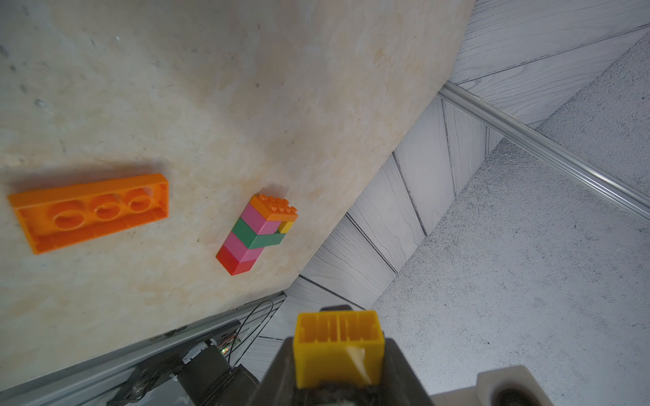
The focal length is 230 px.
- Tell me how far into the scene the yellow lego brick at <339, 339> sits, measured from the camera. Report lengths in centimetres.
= 8.5
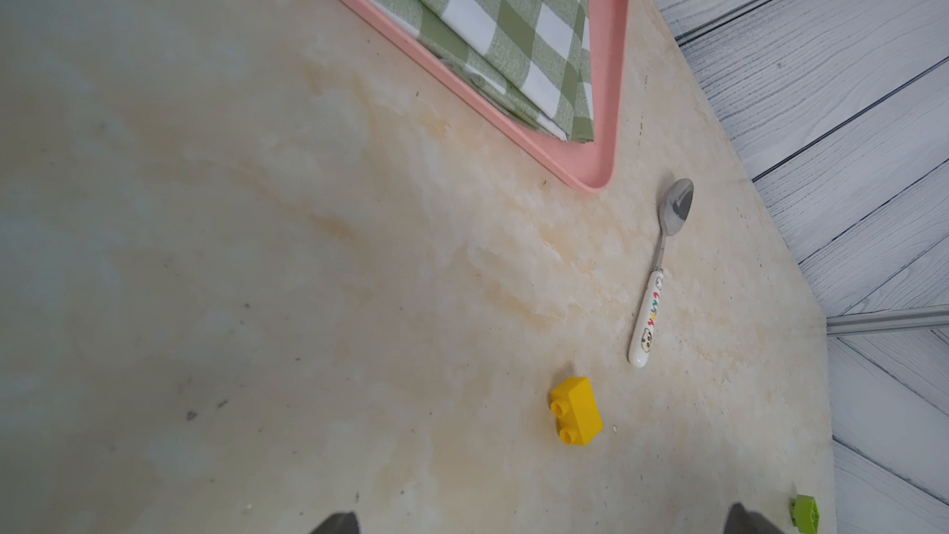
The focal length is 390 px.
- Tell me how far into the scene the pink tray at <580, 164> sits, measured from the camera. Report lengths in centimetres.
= 27.1
